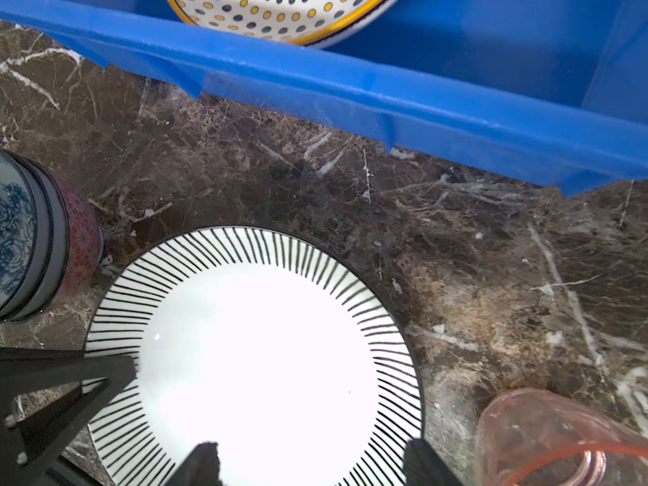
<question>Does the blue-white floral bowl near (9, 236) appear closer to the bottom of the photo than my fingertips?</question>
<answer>No.</answer>
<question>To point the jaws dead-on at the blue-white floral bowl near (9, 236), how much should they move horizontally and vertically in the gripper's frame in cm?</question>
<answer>19.0 centimeters to the left / 1.0 centimeters up.</answer>
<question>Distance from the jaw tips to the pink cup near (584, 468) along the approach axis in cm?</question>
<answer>5.6 centimeters.</answer>
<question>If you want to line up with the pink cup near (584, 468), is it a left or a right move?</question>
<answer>Right.</answer>
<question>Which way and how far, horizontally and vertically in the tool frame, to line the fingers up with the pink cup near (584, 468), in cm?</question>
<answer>15.4 centimeters to the right / 9.1 centimeters down.</answer>
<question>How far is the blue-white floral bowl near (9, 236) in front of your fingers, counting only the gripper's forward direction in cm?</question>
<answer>13.8 centimeters.</answer>
